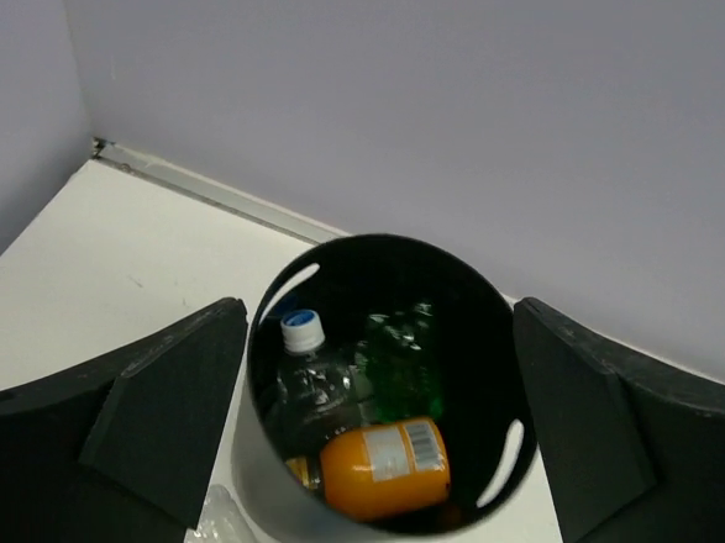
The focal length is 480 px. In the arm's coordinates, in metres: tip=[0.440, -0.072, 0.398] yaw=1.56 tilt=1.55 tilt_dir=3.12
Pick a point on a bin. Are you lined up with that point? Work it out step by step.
Bin: at (383, 242)
Spot straight below the gripper: (244, 510)
Error right in the picture ≈ 0.047 m
Error up in the picture ≈ 0.146 m
Picture right, in the arm's axes = (cos(yaw), sin(yaw)) = (cos(1.56), sin(1.56)) = (0.011, 1.000)
Picture up, in the arm's axes = (-sin(yaw), cos(yaw)) = (-1.000, 0.011)
Move = error right × picture right + error up × picture up = 0.047 × (0.011, 1.000) + 0.146 × (-1.000, 0.011) = (-0.145, 0.049) m
New position = tip + move = (0.440, -0.072) + (-0.145, 0.049) = (0.295, -0.023) m
Length of the move = √((-0.145)² + 0.049²) = 0.153 m
Lined up (within 0.02 m)? 0.153 ≥ 0.02, so no
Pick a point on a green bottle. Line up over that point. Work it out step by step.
Green bottle: at (402, 364)
Spot straight below the gripper: (244, 510)
Error right in the picture ≈ 0.101 m
Error up in the picture ≈ 0.102 m
Picture right, in the arm's axes = (cos(yaw), sin(yaw)) = (cos(1.56), sin(1.56)) = (0.011, 1.000)
Picture up, in the arm's axes = (-sin(yaw), cos(yaw)) = (-1.000, 0.011)
Move = error right × picture right + error up × picture up = 0.101 × (0.011, 1.000) + 0.102 × (-1.000, 0.011) = (-0.101, 0.102) m
New position = tip + move = (0.440, -0.072) + (-0.101, 0.102) = (0.339, 0.030) m
Length of the move = √((-0.101)² + 0.102²) = 0.144 m
Lined up before the move (within 0.02 m)? 0.144 ≥ 0.02, so no
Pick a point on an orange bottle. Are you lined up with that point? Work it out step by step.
Orange bottle: at (383, 467)
Spot straight below the gripper: (244, 510)
Error right in the picture ≈ 0.078 m
Error up in the picture ≈ 0.010 m
Picture right, in the arm's axes = (cos(yaw), sin(yaw)) = (cos(1.56), sin(1.56)) = (0.011, 1.000)
Picture up, in the arm's axes = (-sin(yaw), cos(yaw)) = (-1.000, 0.011)
Move = error right × picture right + error up × picture up = 0.078 × (0.011, 1.000) + 0.010 × (-1.000, 0.011) = (-0.009, 0.078) m
New position = tip + move = (0.440, -0.072) + (-0.009, 0.078) = (0.431, 0.006) m
Length of the move = √((-0.009)² + 0.078²) = 0.079 m
Lined up (within 0.02 m)? 0.079 ≥ 0.02, so no
